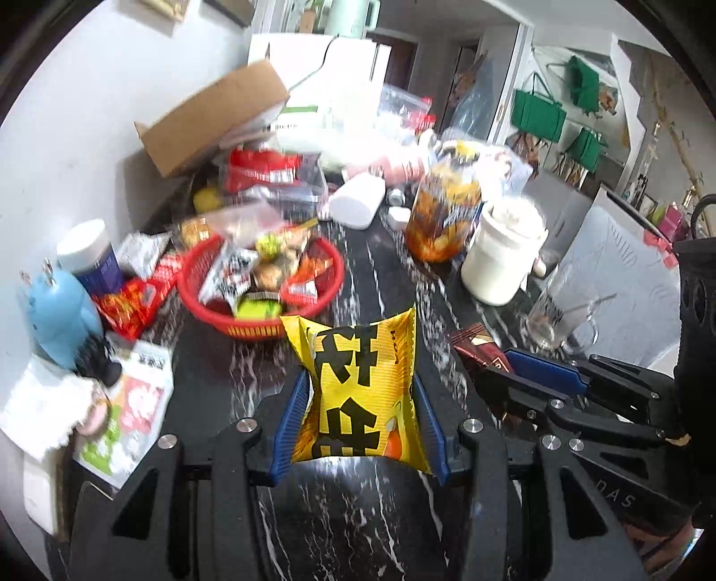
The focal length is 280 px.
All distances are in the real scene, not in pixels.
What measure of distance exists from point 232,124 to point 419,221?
0.324m

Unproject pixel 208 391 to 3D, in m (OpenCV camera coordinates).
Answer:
(-0.138, 0.082, 0.219)

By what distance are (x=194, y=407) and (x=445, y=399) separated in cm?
22.0

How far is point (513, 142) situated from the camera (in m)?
1.531

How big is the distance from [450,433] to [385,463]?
0.162 meters

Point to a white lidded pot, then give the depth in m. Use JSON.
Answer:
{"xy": [501, 255], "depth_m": 0.318}

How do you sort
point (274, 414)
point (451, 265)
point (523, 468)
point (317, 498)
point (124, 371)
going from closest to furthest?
point (523, 468), point (274, 414), point (317, 498), point (124, 371), point (451, 265)

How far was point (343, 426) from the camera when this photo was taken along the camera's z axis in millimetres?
97

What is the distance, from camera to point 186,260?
0.258 m

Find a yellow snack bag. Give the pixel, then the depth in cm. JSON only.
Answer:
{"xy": [360, 385], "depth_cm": 10.0}

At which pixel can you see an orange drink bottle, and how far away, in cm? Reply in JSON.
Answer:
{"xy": [448, 215], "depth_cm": 37.0}

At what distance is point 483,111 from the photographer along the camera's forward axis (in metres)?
1.570

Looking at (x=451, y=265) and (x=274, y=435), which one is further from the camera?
(x=451, y=265)

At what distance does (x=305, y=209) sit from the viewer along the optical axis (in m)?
0.460

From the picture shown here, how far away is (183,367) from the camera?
229 millimetres

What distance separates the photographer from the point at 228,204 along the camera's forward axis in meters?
0.410

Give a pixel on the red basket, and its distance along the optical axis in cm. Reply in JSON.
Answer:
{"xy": [264, 291], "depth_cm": 28.0}

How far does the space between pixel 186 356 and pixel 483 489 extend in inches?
10.94

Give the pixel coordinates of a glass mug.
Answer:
[560, 317]

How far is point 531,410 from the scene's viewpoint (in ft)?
0.328

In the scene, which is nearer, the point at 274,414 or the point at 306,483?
the point at 274,414

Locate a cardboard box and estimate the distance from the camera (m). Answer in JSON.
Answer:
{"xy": [215, 116], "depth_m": 0.293}

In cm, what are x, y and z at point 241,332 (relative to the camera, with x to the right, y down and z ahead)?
(-10.5, 2.7, 23.5)
